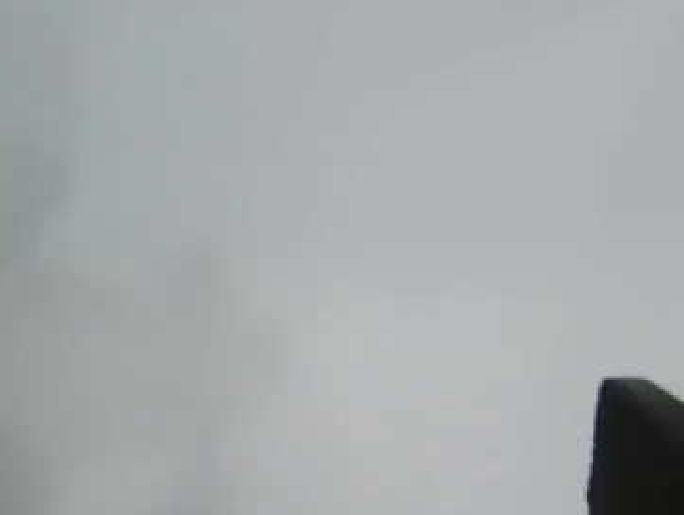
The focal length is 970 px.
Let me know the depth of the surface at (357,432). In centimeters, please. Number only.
36.1

